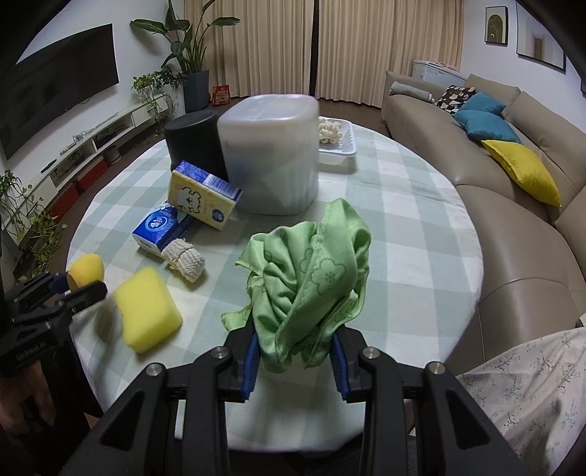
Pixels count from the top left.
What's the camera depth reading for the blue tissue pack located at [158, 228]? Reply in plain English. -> Its depth is about 8 inches.
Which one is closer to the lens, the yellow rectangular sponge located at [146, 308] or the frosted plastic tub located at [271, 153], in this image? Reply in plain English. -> Going with the yellow rectangular sponge.
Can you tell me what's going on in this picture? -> Black robot grippers are working over a table in a living room, with a green cloth held in front and packets, a yellow block and containers around it.
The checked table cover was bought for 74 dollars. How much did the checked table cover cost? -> It cost 74 dollars.
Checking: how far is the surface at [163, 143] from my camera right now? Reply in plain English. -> 18 inches from the camera.
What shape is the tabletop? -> The tabletop is rounded, like a circle or an oval.
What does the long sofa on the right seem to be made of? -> It seems to be covered in smooth leather or something that looks like leather.
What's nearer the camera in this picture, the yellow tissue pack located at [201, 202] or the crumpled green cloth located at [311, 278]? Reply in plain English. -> It's the crumpled green cloth.
